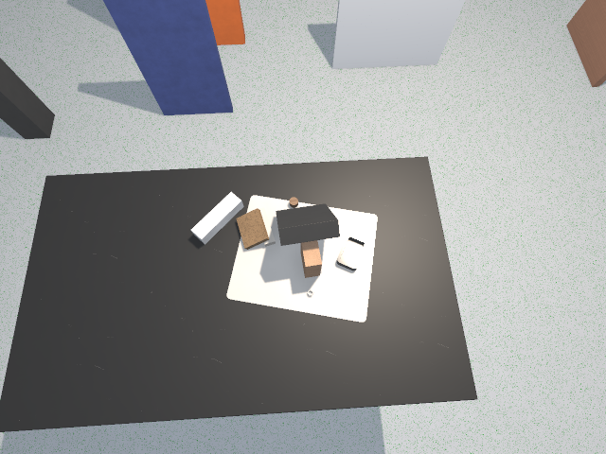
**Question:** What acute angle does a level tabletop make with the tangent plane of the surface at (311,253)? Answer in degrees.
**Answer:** 0

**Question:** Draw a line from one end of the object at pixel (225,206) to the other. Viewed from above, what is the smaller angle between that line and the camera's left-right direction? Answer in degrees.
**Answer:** 49

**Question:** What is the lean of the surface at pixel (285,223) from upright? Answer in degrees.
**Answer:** 38

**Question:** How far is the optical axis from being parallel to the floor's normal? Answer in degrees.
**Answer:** 21

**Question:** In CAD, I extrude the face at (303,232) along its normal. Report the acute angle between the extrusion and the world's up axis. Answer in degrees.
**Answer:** 37

